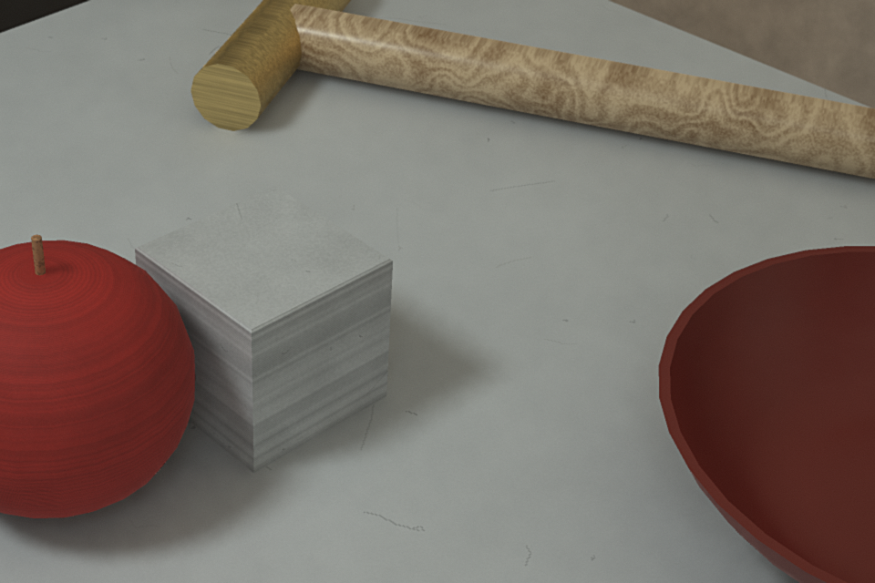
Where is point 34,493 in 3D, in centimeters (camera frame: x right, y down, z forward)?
(-9.6, 4.8, 37.0)

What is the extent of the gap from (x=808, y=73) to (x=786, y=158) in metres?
1.44

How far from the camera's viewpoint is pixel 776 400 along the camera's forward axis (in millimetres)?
441

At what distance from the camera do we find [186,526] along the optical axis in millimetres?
400

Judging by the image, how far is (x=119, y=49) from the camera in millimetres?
609

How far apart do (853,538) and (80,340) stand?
20.4cm

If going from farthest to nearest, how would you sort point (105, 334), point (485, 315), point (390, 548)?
point (485, 315) > point (390, 548) > point (105, 334)

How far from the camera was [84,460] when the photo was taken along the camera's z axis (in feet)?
1.20

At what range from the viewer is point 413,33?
0.58 metres

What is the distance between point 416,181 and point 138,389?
0.19 m

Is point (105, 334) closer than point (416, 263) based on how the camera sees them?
Yes

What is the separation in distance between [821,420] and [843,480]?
0.98 inches

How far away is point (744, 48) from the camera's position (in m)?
1.99

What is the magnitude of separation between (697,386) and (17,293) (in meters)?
0.18

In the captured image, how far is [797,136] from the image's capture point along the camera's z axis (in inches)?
21.62

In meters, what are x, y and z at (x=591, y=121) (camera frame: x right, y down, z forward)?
(0.057, -0.063, 0.571)

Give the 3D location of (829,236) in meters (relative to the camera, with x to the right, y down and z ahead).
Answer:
(0.134, -0.019, 0.528)

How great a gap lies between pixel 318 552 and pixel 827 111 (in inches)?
10.34

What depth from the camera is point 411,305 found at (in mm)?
483

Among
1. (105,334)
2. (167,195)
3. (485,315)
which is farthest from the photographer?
(167,195)

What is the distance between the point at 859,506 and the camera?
414 millimetres

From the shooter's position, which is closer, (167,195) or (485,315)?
(485,315)
